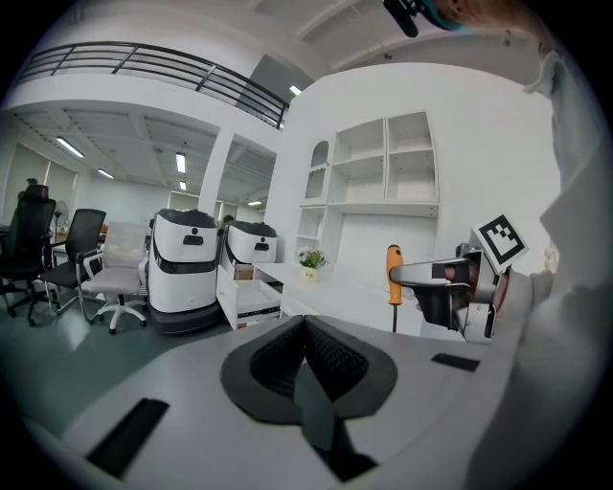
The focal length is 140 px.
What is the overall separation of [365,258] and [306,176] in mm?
843

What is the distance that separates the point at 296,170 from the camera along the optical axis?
1.74 metres

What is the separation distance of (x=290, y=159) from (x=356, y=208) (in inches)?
57.41

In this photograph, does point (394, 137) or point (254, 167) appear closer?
point (394, 137)

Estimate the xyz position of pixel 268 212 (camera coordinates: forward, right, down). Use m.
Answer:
(2.149, -0.536, -0.510)

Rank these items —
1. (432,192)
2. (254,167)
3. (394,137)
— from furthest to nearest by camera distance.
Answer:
(254,167)
(394,137)
(432,192)

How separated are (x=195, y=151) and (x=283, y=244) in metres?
2.86

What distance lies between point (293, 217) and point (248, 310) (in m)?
1.24

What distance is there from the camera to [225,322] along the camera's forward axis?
4.188 ft

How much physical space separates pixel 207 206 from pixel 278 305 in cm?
166.0

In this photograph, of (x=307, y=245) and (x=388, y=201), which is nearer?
(x=388, y=201)

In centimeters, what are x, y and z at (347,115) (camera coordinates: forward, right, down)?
(121.9, 47.3, -142.7)

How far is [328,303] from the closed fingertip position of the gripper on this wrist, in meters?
0.49

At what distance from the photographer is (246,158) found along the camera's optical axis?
280.4 cm

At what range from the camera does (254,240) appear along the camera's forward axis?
1.38m

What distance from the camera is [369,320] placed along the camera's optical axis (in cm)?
44.8

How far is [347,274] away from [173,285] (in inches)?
54.54

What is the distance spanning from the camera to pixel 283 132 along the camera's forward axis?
218.7 centimetres

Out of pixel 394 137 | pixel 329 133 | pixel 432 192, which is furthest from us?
pixel 329 133

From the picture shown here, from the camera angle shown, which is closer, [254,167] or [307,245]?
[307,245]

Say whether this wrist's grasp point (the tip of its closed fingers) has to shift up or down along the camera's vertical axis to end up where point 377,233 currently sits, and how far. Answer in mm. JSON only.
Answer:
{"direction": "up", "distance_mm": 149}

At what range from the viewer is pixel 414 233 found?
79.8 centimetres

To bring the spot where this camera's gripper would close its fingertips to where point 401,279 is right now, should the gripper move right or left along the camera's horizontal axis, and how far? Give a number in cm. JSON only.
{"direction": "right", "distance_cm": 12.5}

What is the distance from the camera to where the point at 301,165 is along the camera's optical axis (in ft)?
5.51

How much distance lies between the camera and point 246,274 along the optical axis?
1.09 metres

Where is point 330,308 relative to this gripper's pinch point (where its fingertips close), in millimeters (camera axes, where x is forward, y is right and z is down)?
(415, 96, 187)

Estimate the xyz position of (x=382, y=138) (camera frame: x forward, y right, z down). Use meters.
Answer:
(0.910, 0.628, -0.862)
